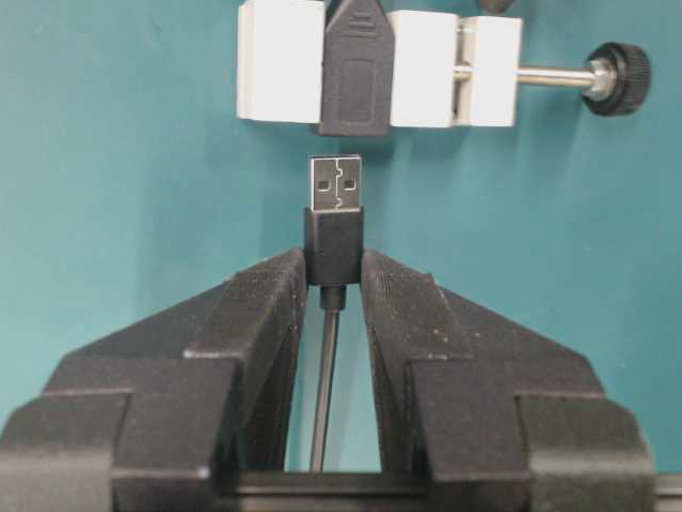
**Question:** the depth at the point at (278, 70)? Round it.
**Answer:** Close to 15 cm.

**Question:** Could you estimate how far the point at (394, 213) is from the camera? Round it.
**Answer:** 18 cm.

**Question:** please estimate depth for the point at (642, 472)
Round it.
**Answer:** Looks like 7 cm.

